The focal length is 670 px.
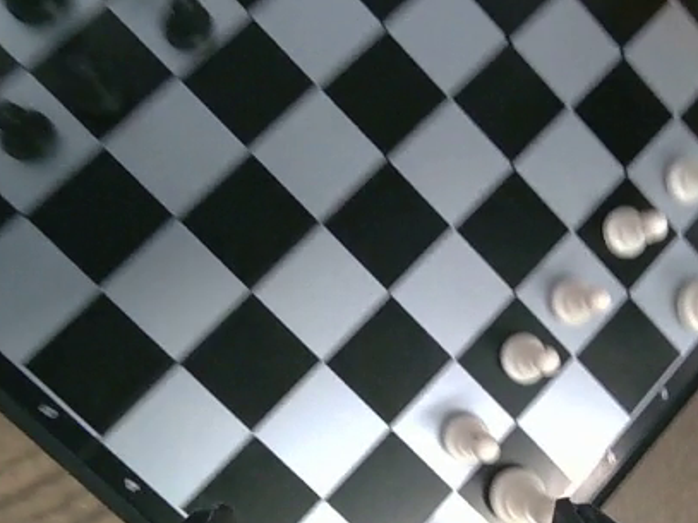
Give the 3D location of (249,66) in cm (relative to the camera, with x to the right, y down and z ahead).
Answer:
(-3.2, -6.3, 22.3)

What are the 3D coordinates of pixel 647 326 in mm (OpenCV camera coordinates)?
(110, 24, 239)

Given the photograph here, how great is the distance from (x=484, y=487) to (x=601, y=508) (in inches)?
1.82

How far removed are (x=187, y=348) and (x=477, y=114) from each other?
0.412 ft

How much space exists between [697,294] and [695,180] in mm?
41

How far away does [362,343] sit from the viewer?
0.725ft

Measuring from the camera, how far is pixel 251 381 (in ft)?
0.704

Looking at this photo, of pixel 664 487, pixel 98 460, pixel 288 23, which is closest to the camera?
pixel 98 460

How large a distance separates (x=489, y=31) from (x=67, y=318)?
0.169 m

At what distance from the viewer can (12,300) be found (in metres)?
0.206

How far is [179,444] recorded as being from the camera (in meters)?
0.209

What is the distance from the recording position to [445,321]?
8.90 inches

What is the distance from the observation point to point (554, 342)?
0.232 metres

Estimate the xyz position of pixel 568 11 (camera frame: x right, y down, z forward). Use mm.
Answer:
(80, -91, 245)

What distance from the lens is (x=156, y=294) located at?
0.212 meters

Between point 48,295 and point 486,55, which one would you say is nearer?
point 48,295

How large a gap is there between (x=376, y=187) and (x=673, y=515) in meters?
0.175

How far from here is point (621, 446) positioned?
0.233 metres

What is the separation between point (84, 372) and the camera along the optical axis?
0.679 ft

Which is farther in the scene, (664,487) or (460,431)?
(664,487)

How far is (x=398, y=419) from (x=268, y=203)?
3.26 inches

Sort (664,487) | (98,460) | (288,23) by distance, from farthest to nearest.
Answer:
(664,487) > (288,23) > (98,460)
